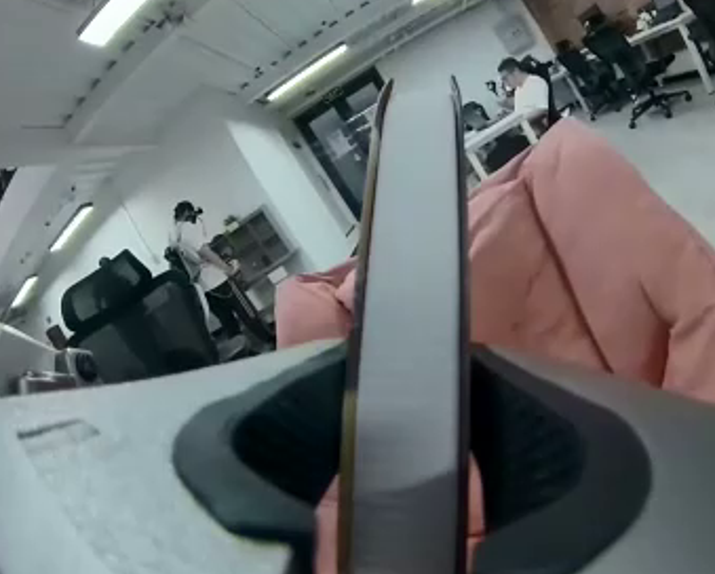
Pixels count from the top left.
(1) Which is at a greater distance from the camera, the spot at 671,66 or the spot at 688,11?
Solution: the spot at 671,66
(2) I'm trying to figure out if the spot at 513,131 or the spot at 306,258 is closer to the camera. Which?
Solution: the spot at 513,131
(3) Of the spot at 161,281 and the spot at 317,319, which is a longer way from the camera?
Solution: the spot at 161,281
